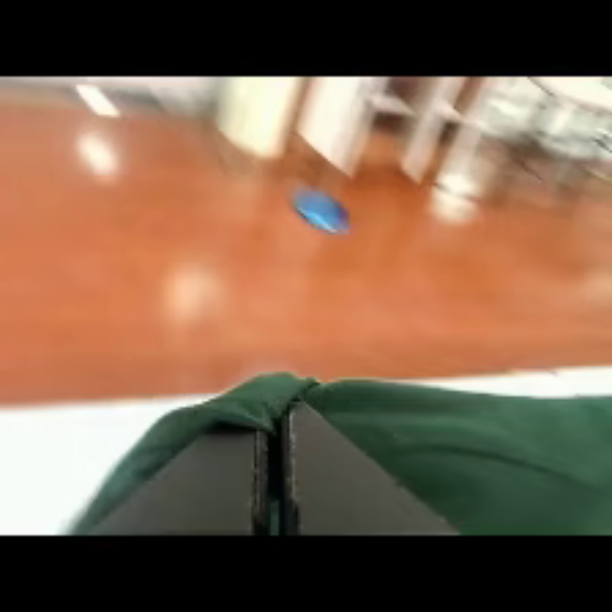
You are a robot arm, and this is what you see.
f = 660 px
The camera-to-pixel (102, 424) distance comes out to 805 millimetres.
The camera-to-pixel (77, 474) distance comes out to 752 millimetres.
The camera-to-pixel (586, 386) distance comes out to 1142 millimetres.
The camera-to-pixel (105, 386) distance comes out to 909 millimetres.
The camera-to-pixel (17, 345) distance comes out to 916 millimetres.
